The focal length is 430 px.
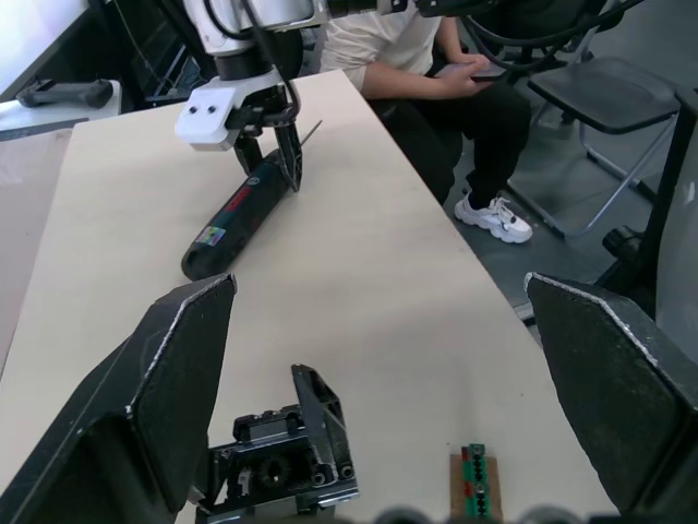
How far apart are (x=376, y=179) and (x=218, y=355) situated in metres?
0.373

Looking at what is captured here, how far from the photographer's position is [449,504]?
241mm

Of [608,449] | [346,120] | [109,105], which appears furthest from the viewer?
[109,105]

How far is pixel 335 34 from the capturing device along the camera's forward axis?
34.55 inches

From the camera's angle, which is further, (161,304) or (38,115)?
(38,115)

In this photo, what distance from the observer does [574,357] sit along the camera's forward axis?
3.23 inches

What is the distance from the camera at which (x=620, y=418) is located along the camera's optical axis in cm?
7.0

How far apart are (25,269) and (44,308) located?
0.213ft

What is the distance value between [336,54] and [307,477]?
34.03 inches

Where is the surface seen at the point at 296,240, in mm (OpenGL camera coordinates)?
(-47, 15, -394)

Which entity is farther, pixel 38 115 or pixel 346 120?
pixel 38 115

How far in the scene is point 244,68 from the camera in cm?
35.6

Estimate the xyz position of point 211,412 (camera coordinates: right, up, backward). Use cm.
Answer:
(-2.7, -3.1, -8.5)

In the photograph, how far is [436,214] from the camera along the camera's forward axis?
40.5 centimetres

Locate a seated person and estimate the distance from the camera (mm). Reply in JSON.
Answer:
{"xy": [436, 66], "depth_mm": 1015}

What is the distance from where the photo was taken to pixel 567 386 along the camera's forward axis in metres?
0.086

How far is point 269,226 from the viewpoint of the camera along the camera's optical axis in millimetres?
409

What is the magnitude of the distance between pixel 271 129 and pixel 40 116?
693 millimetres
